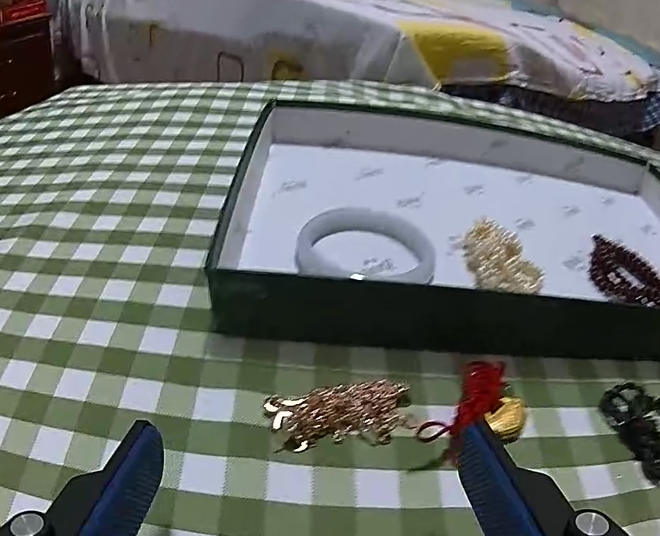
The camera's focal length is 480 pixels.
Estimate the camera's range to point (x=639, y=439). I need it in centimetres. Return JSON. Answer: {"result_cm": 15.8}
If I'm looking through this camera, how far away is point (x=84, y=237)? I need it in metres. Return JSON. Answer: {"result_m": 0.244}
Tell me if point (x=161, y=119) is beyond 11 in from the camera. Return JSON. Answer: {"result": true}
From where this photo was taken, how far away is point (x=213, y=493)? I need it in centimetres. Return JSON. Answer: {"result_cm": 13.8}
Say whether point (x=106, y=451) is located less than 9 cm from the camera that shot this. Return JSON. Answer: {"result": false}
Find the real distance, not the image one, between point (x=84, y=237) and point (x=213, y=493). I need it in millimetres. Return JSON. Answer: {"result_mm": 171}
